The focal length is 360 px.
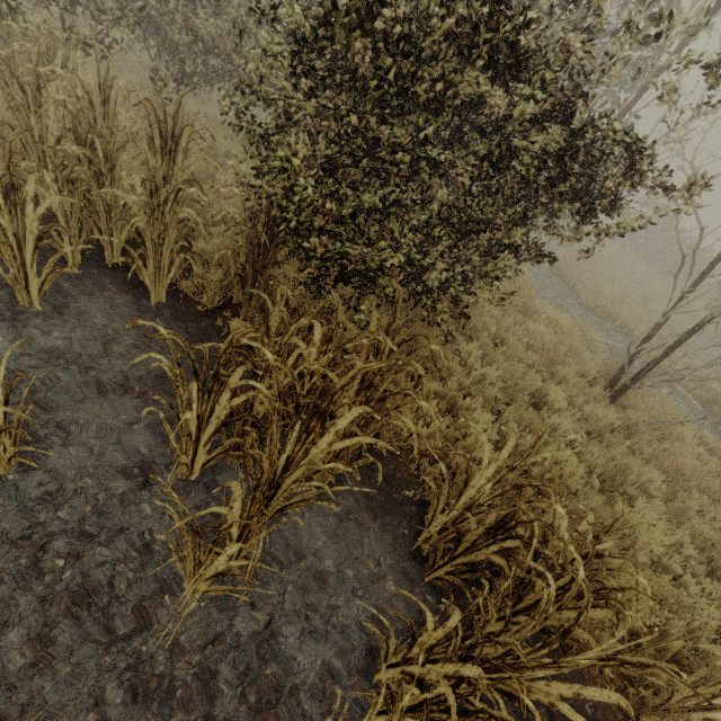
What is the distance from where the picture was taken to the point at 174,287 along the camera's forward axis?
4.55 m

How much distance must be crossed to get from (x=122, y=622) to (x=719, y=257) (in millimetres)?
8636

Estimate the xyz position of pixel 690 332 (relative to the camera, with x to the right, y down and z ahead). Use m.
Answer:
(4.97, -0.42, 5.44)

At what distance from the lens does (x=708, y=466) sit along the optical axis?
237 inches

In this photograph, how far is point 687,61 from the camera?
310 cm

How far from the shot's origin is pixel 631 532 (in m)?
4.32

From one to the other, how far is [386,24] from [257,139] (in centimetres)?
219

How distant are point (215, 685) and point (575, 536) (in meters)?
2.74

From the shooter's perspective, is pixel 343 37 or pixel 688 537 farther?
pixel 688 537

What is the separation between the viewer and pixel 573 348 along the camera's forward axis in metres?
7.28

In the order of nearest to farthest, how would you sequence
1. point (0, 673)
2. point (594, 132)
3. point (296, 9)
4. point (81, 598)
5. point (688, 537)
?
point (0, 673) < point (81, 598) < point (296, 9) < point (594, 132) < point (688, 537)

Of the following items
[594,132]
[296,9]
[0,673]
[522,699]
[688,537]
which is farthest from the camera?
[688,537]

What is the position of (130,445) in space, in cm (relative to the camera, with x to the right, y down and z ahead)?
(-196, 73, 307)

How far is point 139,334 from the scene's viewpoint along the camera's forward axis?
3.90m

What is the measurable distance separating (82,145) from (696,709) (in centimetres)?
760

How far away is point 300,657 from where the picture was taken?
8.33 ft

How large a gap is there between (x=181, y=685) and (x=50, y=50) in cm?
702

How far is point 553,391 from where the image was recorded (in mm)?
5684

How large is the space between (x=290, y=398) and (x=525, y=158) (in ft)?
9.52

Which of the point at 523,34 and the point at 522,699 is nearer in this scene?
the point at 522,699

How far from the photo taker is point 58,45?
483cm

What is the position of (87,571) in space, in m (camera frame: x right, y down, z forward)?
(-1.83, 1.42, 2.42)

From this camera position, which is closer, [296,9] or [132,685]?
[132,685]
